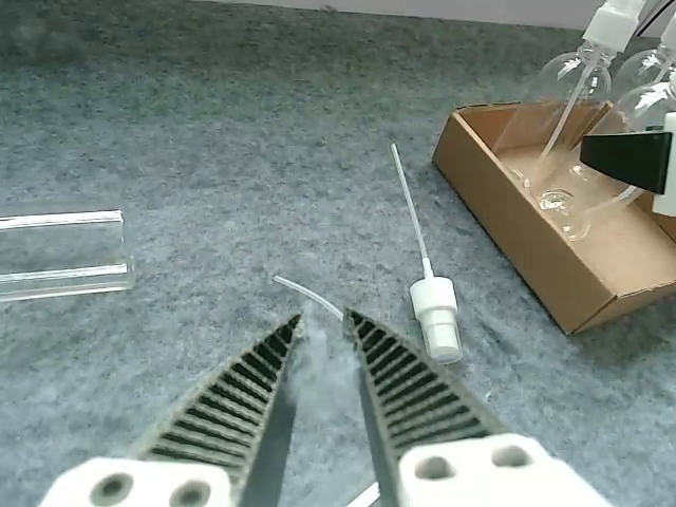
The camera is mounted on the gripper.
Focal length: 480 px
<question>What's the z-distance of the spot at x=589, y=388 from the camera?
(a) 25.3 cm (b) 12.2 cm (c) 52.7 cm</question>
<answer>(a) 25.3 cm</answer>
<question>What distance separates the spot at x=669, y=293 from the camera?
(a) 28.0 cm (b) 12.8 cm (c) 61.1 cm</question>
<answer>(a) 28.0 cm</answer>
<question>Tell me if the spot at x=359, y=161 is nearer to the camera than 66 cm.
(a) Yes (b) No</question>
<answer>(a) Yes</answer>
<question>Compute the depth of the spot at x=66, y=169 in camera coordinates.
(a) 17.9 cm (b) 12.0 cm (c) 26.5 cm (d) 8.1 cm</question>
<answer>(c) 26.5 cm</answer>
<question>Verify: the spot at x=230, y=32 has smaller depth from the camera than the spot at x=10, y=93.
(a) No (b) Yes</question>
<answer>(a) No</answer>
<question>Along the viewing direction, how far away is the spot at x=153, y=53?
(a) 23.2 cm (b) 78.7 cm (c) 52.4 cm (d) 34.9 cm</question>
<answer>(d) 34.9 cm</answer>
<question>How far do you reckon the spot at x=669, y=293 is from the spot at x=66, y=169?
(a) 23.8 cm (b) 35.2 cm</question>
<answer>(b) 35.2 cm</answer>
